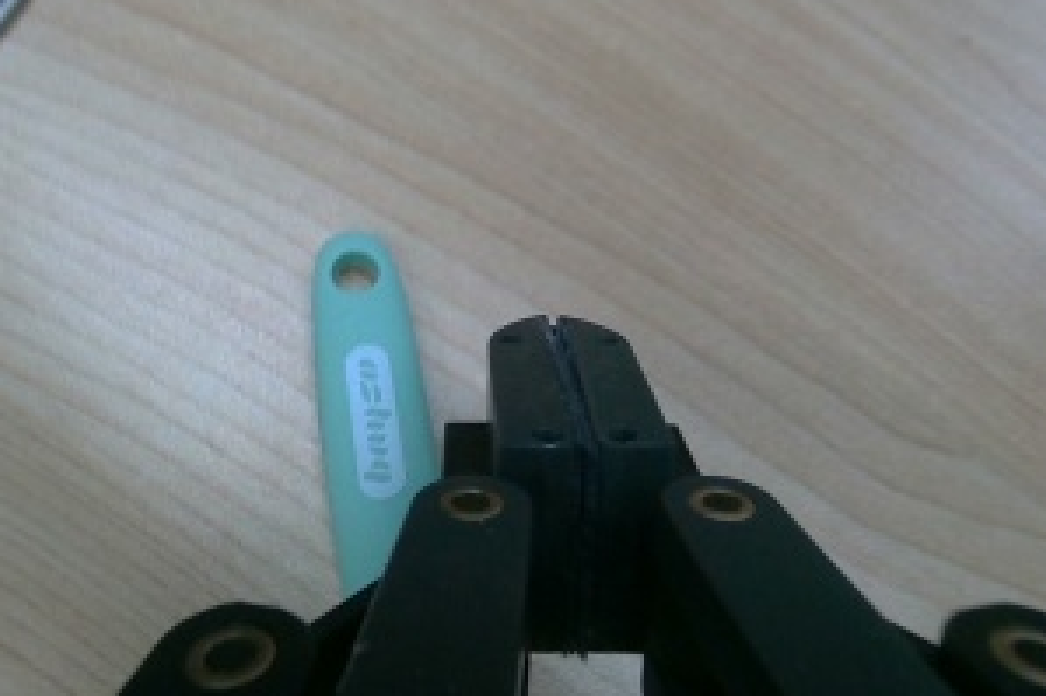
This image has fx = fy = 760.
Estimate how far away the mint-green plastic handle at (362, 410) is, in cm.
12.3
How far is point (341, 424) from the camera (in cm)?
12.1
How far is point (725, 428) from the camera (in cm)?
13.6
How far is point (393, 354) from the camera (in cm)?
12.5
